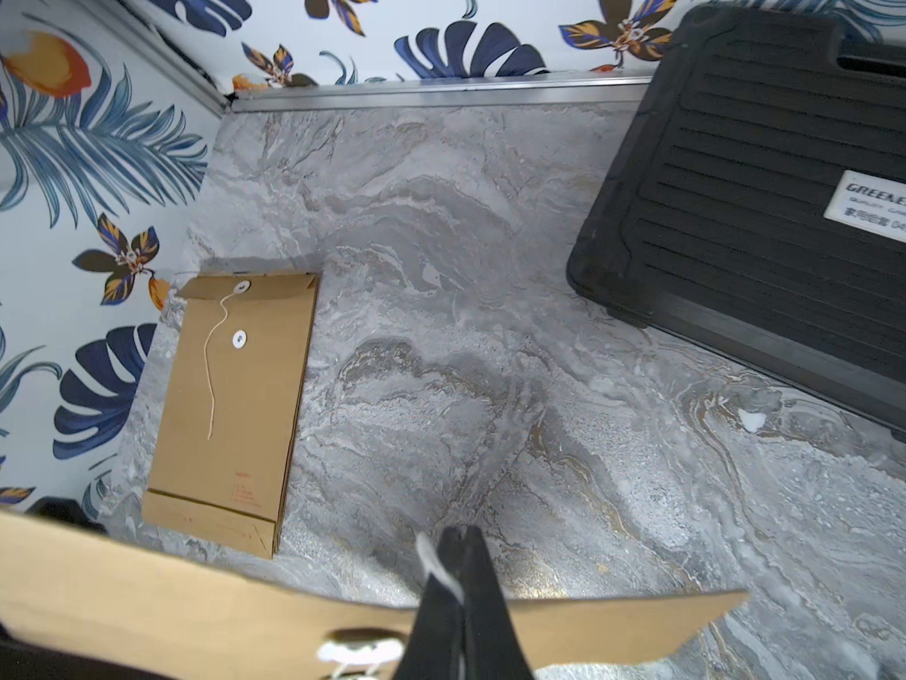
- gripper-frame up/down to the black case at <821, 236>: up: 18 millimetres
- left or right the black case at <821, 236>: right
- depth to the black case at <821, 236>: 299 millimetres
